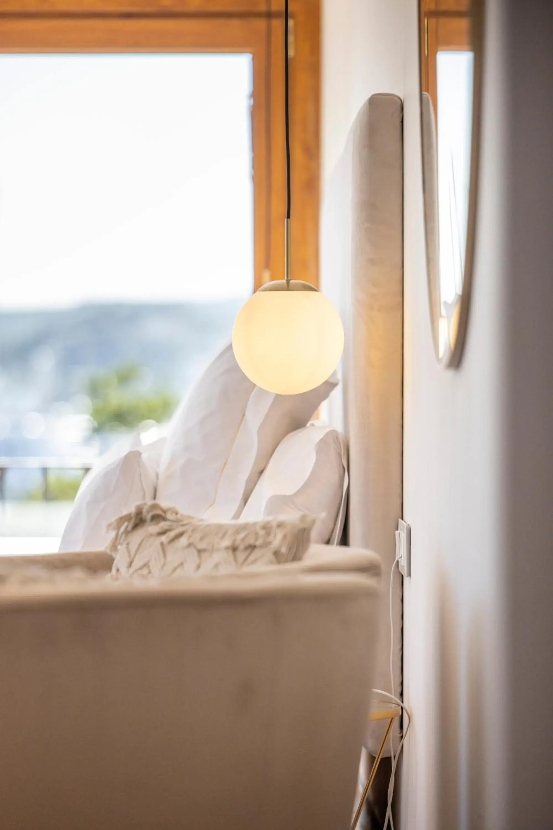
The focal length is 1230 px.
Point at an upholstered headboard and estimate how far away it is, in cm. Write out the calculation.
Pixel: (371, 334)
Edge pixels: (366, 104), (376, 742)
Span in the image = √((376 − 366)² + (742 − 104)²) = 638 px
Physical span ≈ 119.0 cm
Depth = focal length × physical span ÷ span in the image = 1230 × 119.0 ÷ 638 = 229.4 cm
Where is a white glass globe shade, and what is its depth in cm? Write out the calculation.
Pixel: (287, 339)
Edge pixels: (233, 348), (343, 329)
Span in the image = √((343 − 233)² + (348 − 329)²) = 112 px
Physical span ≈ 20.5 cm
Depth = focal length × physical span ÷ span in the image = 1230 × 20.5 ÷ 112 = 225.1 cm
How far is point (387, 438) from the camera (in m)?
2.274
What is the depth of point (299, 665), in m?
1.631
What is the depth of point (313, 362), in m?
2.253
